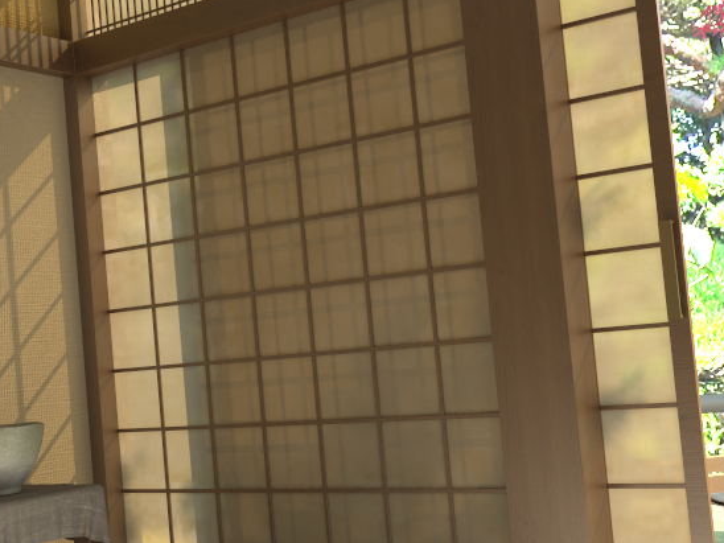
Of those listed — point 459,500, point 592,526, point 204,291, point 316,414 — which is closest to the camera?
point 592,526

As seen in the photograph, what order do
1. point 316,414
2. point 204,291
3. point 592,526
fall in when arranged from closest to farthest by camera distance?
1. point 592,526
2. point 316,414
3. point 204,291

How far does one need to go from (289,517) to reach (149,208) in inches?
54.1

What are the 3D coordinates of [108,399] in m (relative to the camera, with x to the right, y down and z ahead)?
(-1.05, 0.53, 4.79)

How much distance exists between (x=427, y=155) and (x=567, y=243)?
605 mm

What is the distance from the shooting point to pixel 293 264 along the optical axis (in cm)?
435

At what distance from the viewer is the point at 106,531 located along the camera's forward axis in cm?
385

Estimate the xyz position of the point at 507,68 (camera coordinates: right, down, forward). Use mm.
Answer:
(463, -649, 3804)

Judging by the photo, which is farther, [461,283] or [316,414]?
[316,414]

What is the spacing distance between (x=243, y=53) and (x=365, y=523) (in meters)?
1.82

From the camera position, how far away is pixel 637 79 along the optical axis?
3794 millimetres

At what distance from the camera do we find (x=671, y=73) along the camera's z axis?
9590mm

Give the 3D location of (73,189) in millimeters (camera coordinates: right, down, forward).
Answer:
(-1209, -344, 4839)

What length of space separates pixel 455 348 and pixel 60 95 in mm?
2055

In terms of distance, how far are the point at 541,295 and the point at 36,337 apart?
2.05m

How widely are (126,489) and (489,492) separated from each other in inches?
65.0

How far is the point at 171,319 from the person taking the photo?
15.3ft

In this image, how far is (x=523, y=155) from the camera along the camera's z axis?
3772 millimetres

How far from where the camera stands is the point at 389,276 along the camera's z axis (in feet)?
13.5

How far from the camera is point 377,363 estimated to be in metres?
4.16

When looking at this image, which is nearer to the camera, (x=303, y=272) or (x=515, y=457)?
(x=515, y=457)

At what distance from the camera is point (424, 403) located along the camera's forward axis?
4055 mm

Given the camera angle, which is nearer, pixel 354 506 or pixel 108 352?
pixel 354 506
